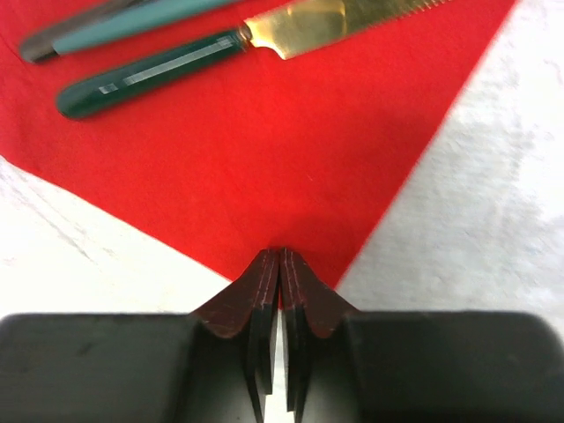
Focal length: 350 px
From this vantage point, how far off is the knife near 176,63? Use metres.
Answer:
0.133m
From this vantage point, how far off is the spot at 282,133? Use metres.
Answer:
0.139m
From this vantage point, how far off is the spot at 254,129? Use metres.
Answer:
0.140m
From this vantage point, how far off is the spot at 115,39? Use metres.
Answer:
0.138m
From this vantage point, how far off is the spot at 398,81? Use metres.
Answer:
0.128m
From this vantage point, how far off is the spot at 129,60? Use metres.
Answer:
0.142m
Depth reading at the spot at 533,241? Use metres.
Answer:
0.136m
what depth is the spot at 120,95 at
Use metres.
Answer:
0.138m
